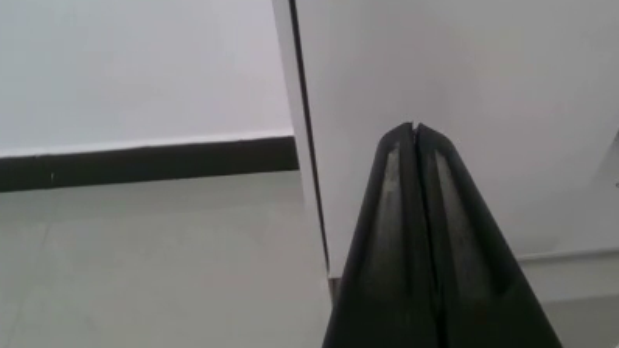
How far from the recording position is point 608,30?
0.804ft

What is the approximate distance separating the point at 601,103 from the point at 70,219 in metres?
0.561

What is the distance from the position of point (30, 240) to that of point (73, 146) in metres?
0.116

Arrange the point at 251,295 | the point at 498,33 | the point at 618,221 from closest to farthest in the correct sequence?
the point at 498,33
the point at 618,221
the point at 251,295

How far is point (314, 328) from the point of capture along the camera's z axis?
525 mm

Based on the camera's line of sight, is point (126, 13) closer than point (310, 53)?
No

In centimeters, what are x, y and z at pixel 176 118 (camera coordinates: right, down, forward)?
(-14.2, -6.0, 56.8)

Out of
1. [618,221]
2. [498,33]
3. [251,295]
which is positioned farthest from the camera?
[251,295]

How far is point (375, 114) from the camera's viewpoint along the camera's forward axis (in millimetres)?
288

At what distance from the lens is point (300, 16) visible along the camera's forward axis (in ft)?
0.781

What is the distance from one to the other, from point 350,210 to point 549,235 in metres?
0.177

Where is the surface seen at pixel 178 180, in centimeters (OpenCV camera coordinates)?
(-15.4, 0.8, 62.9)

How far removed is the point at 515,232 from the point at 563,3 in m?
0.213

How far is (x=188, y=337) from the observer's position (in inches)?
20.89

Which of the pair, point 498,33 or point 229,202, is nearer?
point 498,33

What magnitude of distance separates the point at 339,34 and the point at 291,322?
1.180 ft

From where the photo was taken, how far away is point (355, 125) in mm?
294

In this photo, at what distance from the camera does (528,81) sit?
272 mm

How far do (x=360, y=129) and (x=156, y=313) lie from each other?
1.164 ft

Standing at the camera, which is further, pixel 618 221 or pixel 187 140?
pixel 187 140

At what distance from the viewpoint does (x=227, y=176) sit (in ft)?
2.053

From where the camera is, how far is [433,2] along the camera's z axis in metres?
0.234

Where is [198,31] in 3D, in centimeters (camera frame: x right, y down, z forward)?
(-10.3, -13.4, 49.0)
